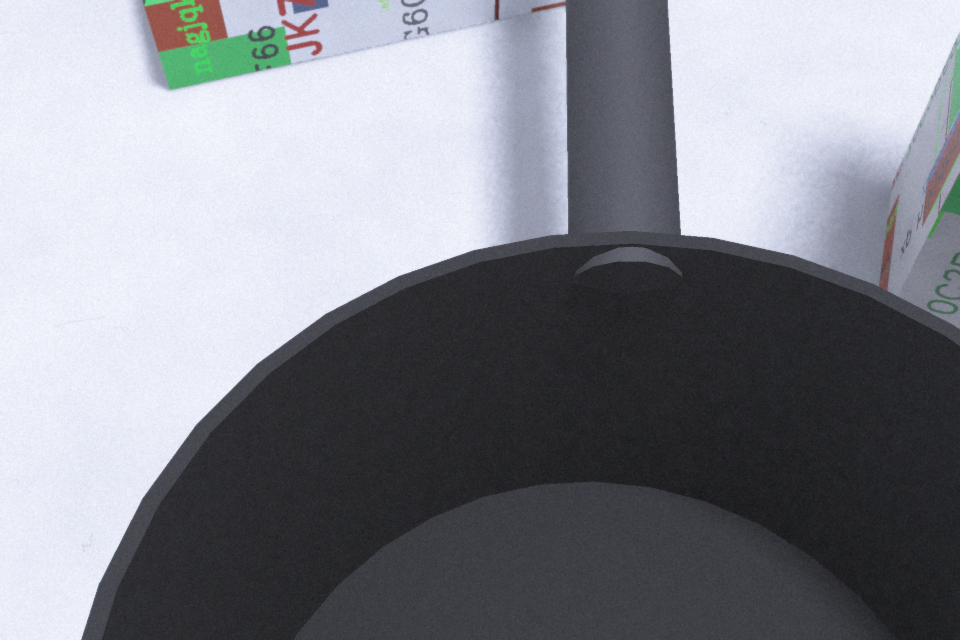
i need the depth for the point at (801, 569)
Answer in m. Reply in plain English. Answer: Looking through the camera, the point at (801, 569) is about 0.267 meters away.
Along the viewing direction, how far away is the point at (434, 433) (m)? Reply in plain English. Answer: The distance between the lens and the point at (434, 433) is 0.244 meters.
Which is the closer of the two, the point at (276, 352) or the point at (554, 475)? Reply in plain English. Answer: Out of the point at (276, 352) and the point at (554, 475), closest to the camera is the point at (276, 352).
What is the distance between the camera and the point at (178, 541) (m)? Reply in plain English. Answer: The distance between the lens and the point at (178, 541) is 0.188 meters.
